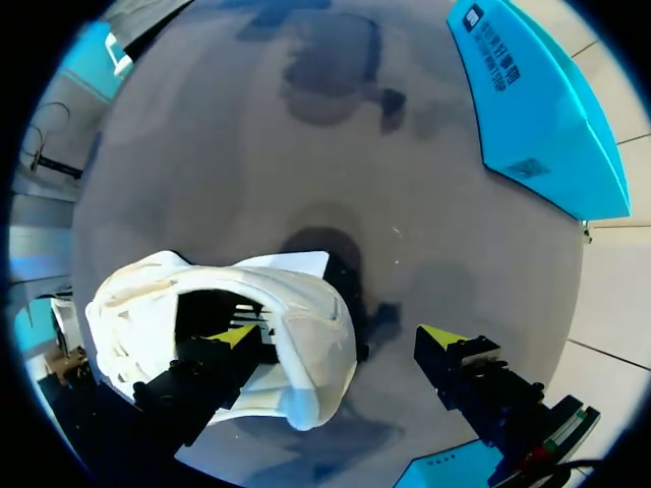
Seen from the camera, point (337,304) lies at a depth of 10.1 cm.
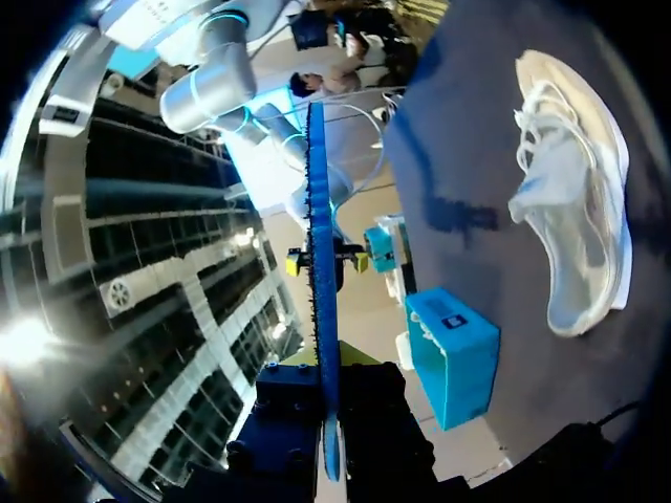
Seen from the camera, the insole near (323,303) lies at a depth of 7.1 cm.
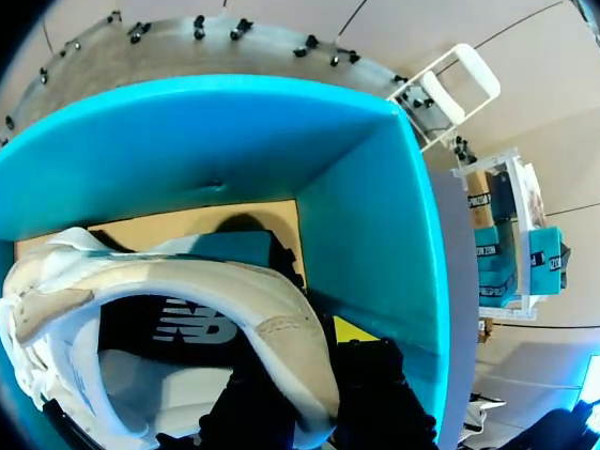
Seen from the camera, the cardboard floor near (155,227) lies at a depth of 15.8 cm.
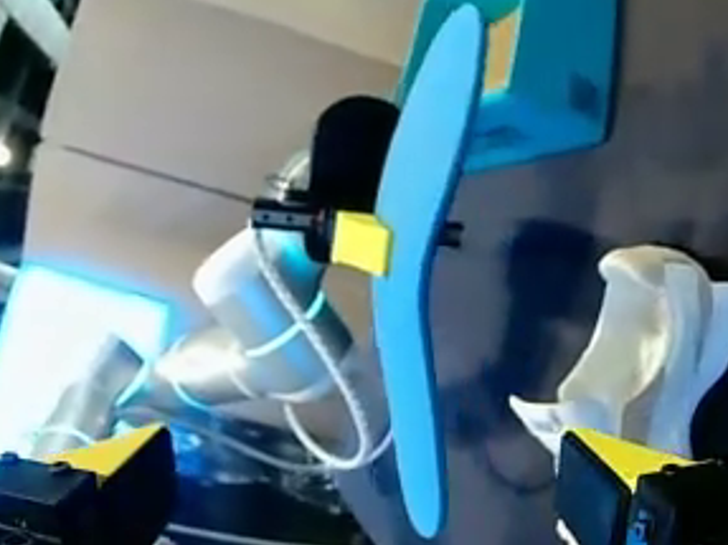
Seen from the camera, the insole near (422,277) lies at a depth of 21.9 cm.
